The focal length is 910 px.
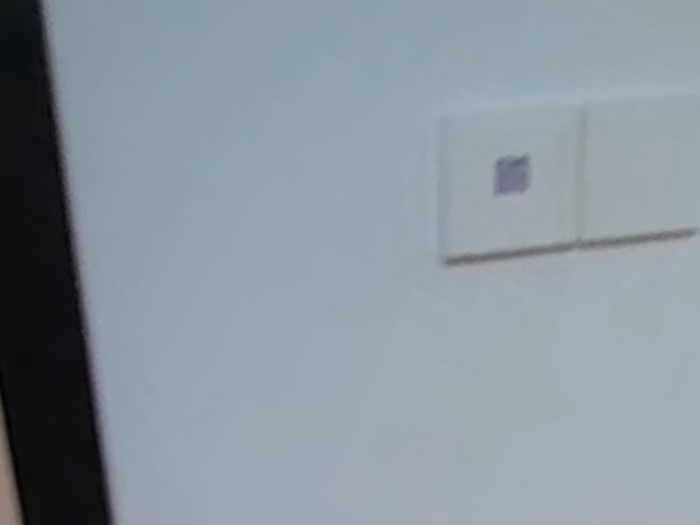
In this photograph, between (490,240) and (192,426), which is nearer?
(490,240)

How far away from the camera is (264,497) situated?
2.338 ft

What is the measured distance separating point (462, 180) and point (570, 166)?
0.236 feet

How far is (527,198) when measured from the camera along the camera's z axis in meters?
0.54

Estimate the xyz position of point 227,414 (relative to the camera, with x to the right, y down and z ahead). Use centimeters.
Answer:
(-8.9, 11.0, 66.4)

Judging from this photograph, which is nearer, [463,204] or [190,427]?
[463,204]

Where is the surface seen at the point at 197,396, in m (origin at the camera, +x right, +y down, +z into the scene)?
(-0.106, 0.093, 0.637)

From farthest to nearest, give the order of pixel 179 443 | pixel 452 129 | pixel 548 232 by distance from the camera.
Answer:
pixel 179 443 > pixel 548 232 > pixel 452 129

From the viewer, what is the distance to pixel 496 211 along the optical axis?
53.4cm

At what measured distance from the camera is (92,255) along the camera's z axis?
49.8cm

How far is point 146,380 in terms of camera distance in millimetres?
585

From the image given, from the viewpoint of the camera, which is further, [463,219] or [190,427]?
[190,427]

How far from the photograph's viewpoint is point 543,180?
0.54 metres

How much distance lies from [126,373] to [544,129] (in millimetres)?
293

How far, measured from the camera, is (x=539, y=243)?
56.0 cm

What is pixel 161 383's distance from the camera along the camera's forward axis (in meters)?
0.60

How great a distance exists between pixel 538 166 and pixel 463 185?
0.05 meters

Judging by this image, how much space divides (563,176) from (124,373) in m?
0.29

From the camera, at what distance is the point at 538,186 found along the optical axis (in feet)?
1.77

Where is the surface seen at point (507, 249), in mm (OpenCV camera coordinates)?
(96, -8, 551)

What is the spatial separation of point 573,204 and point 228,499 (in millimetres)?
343

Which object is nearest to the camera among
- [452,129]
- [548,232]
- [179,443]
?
[452,129]

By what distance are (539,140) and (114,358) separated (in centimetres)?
28.4
